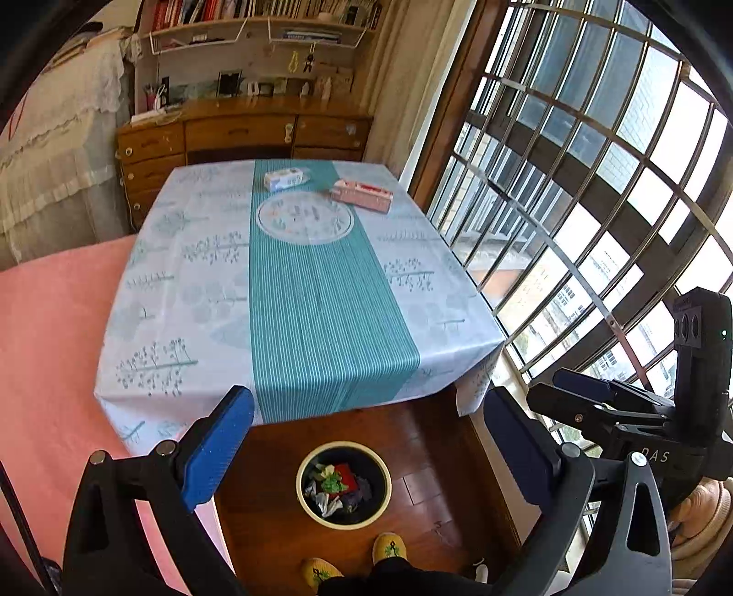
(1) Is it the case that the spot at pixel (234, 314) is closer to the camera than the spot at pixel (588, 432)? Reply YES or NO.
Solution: NO
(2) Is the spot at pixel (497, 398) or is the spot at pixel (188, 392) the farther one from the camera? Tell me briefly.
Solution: My answer is the spot at pixel (188, 392).
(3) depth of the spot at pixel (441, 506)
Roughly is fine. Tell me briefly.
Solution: Around 81 centimetres.
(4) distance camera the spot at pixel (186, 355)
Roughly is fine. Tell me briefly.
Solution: Around 31 centimetres.
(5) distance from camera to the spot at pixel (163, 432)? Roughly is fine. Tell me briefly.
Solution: 33 centimetres or so.
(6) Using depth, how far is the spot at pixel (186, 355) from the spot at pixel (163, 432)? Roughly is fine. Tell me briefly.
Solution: Around 16 centimetres, point to point.
